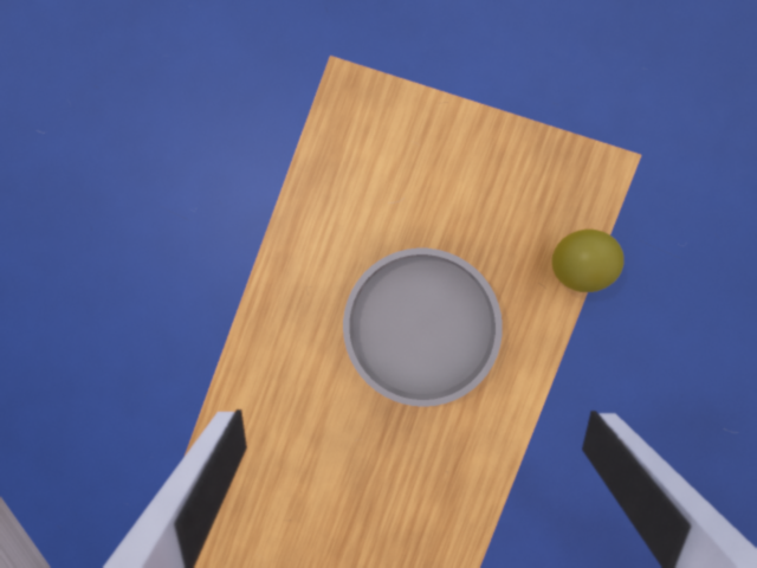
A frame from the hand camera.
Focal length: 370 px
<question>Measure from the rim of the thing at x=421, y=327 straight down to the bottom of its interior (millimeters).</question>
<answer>13</answer>
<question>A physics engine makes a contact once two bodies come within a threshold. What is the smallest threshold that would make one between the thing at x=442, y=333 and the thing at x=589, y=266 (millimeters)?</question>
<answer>43</answer>
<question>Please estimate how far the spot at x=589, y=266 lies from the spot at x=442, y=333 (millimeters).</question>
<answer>107</answer>
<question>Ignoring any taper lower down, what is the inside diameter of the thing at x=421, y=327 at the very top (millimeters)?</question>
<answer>104</answer>
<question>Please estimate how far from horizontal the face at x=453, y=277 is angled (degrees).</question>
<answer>0</answer>
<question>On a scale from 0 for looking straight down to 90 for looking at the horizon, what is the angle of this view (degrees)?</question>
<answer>6</answer>
